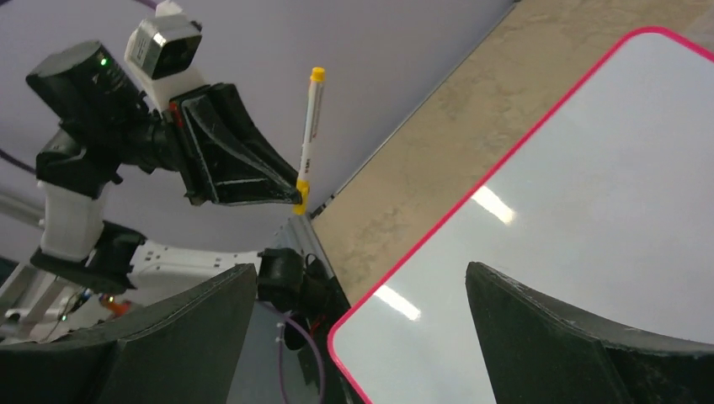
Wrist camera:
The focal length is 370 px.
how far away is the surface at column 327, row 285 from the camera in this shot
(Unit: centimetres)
68.0 cm
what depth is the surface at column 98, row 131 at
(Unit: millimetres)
344 mm
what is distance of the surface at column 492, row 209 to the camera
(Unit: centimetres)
33.1 cm
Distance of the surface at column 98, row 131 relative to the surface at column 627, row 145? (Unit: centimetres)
47.6 cm
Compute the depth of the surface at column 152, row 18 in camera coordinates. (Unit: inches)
10.8 in
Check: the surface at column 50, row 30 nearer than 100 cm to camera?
Yes
